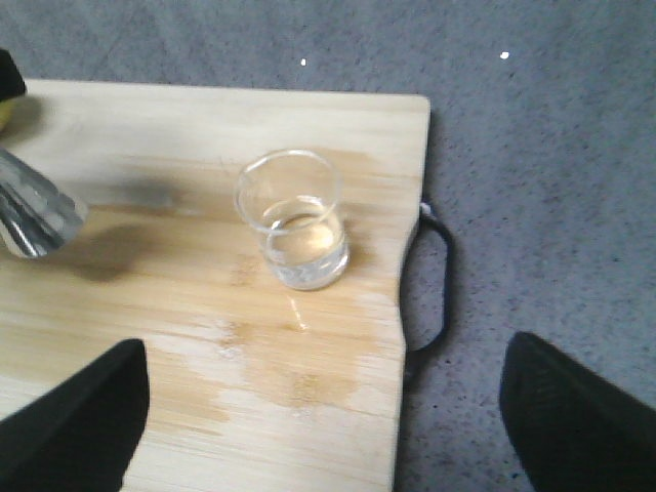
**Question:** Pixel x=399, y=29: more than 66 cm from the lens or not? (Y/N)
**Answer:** N

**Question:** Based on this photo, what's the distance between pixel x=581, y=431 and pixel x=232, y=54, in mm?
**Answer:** Roughly 398 mm in a straight line.

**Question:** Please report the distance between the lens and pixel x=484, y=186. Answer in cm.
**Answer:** The camera is 30.8 cm from pixel x=484, y=186.

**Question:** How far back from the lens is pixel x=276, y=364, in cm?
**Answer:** It's roughly 24.1 cm from the lens.

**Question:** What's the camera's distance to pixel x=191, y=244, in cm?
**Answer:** Somewhere near 28.6 cm.

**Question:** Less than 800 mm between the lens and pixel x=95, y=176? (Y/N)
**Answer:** Y

